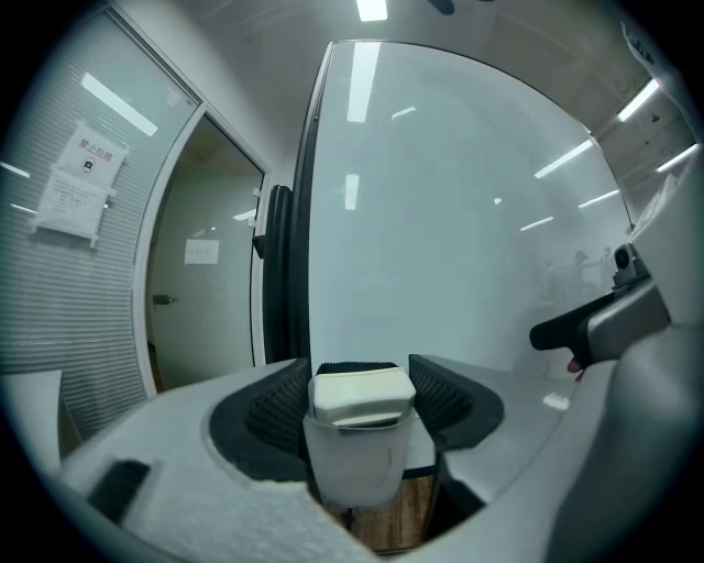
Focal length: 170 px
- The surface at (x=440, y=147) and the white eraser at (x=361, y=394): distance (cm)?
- 24.2 centimetres
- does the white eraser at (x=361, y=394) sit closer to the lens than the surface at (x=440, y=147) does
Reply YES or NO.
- YES
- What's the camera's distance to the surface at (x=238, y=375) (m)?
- 0.060 metres
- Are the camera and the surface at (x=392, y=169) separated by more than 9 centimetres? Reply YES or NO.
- YES
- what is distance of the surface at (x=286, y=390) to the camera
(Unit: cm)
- 6.5 centimetres
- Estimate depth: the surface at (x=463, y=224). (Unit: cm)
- 14.5 centimetres
